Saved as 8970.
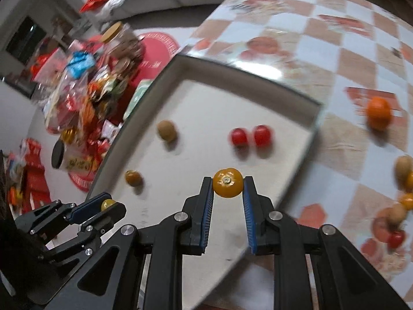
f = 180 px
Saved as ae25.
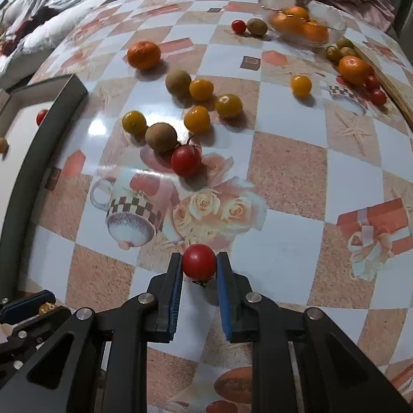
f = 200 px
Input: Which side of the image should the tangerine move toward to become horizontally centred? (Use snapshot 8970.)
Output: left
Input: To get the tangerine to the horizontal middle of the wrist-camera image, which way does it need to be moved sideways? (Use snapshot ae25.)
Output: right
